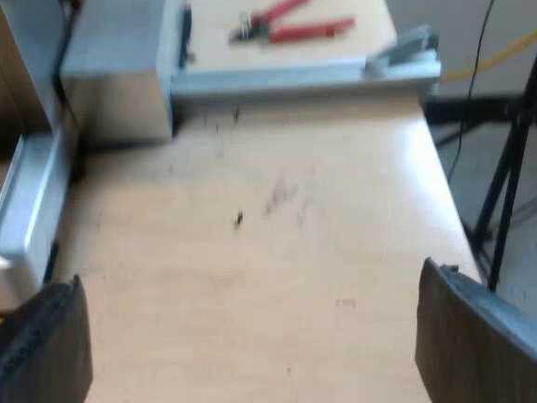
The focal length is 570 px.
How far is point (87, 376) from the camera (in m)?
0.104
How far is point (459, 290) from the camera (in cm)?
9.5
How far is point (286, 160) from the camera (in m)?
0.487
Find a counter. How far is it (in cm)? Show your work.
Position in the image: (257, 235)
Endpoints: (61, 250), (469, 250)
Apparent size = 469 - 61 = 408 px
Physical size ≈ 30.0 cm
Distance from the camera = focal length × physical size / apparent size = 570 × 30.0 / 408 = 41.9 cm
